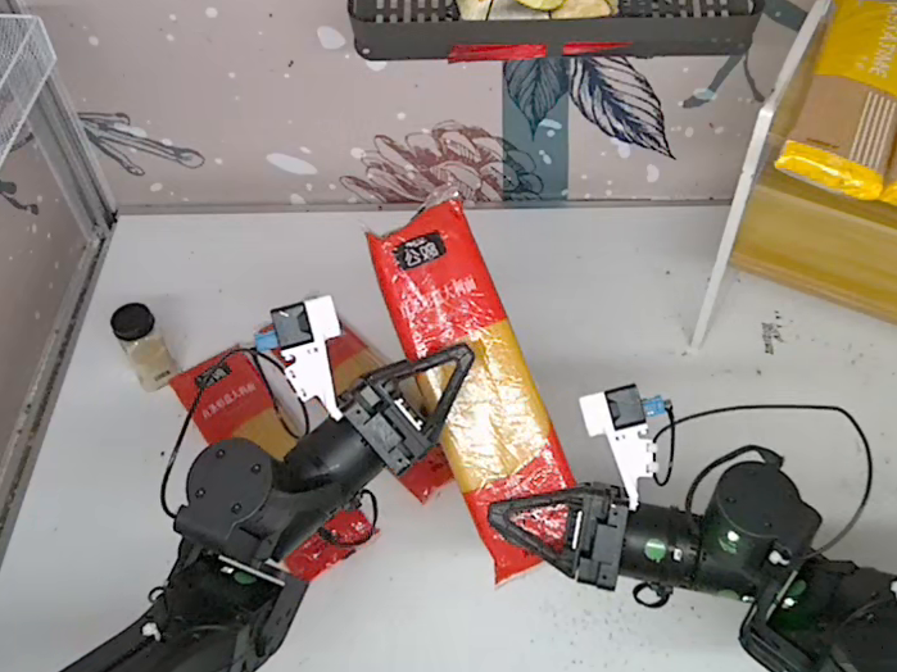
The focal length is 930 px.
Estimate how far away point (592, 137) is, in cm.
120.8
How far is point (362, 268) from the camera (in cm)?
73.2
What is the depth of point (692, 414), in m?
0.72
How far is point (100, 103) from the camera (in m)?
1.15
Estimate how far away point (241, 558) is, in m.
0.60
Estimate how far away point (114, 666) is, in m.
0.53
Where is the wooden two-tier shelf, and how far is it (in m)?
(874, 255), 0.989 m
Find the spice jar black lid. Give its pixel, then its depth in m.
(131, 322), 1.001 m
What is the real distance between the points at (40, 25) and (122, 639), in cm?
63.5
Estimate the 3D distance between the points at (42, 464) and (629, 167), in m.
0.79
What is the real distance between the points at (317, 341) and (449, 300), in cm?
10.7
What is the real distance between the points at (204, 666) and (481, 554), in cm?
22.0
